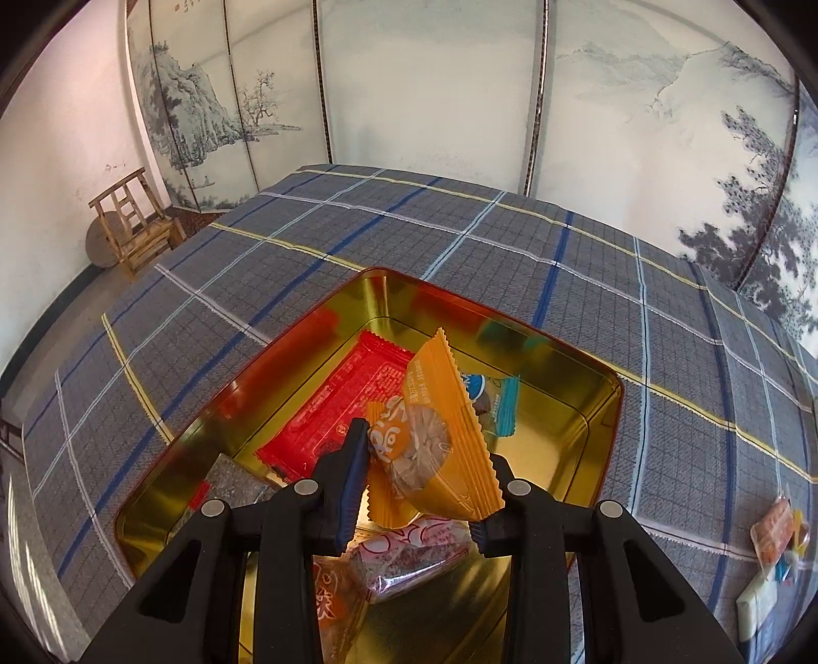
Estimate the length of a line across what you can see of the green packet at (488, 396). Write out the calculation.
Real size ≈ 3.0 cm
Endpoints: (487, 431), (490, 376)
Size in the image = √((490 - 487)² + (431 - 376)²) = 55 px
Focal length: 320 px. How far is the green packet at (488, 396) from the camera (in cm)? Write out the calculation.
Depth = focal length × real size / size in the image = 320 × 3.0 / 55 = 17.5 cm
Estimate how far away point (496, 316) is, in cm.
17.6
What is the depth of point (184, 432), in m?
0.124
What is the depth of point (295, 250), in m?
0.316
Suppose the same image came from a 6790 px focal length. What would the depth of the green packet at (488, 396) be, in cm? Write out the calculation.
Depth = focal length × real size / size in the image = 6790 × 3.0 / 55 = 370.4 cm
